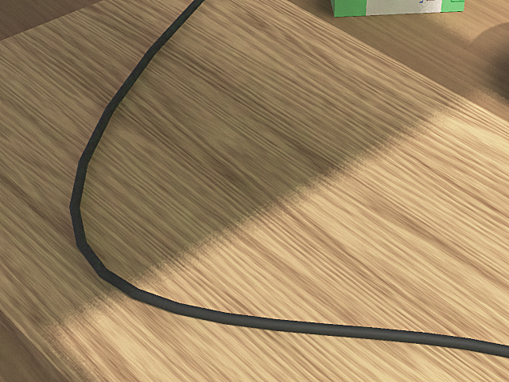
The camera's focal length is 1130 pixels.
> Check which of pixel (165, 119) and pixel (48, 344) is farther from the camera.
pixel (165, 119)
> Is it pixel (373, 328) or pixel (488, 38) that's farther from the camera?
pixel (488, 38)
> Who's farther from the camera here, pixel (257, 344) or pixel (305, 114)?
pixel (305, 114)
